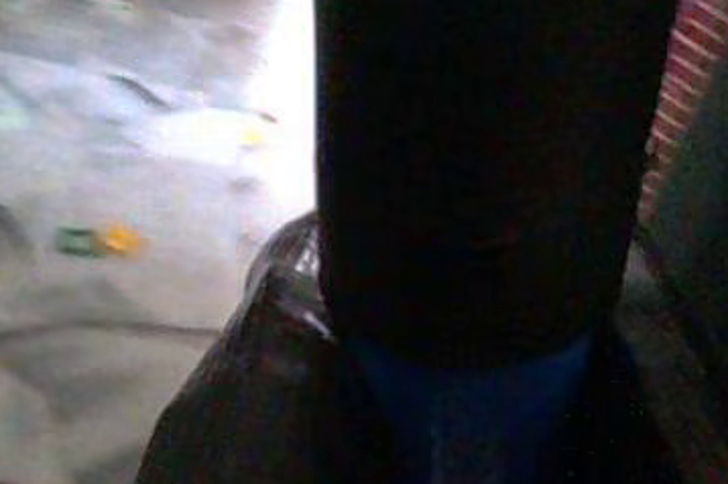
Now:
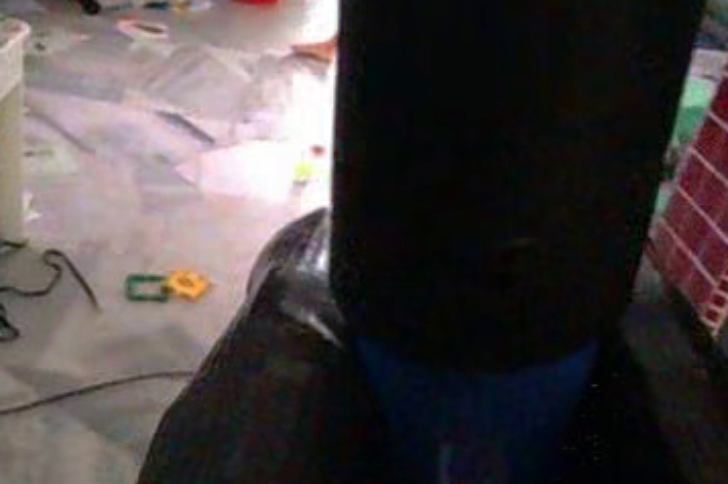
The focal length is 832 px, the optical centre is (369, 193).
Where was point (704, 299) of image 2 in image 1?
hidden
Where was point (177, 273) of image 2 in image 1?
[111, 228]
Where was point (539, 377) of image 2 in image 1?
on the gripper
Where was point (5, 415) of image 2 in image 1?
out of view
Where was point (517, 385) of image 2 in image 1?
on the gripper
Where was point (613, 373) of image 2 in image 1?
on the gripper
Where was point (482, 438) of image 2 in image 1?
on the gripper
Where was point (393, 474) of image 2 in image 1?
on the gripper
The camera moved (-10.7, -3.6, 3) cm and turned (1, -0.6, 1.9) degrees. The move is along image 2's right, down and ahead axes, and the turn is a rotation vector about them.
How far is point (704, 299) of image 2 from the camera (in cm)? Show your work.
In image 1: hidden, so can't triangulate
Depth ≈ 91.9 cm
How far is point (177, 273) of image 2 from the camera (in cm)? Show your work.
In image 1: (111, 228)
Lens distortion: small
Without the rotation = (111, 228) rotated by (-1, 0.6, -1.9) degrees = (122, 251)
Parallax in x = 122 - 177 = -55 px
Pixels from centre = 122 - 369 = -247 px
Depth = (focal length × move right - pixels from centre × move ahead) / parallax = (832 × (-10.7) - (-247) × 3) / (-55) = (-8902.4 - (-741)) / (-55) = -8161.4 / (-55) = 148.4 cm
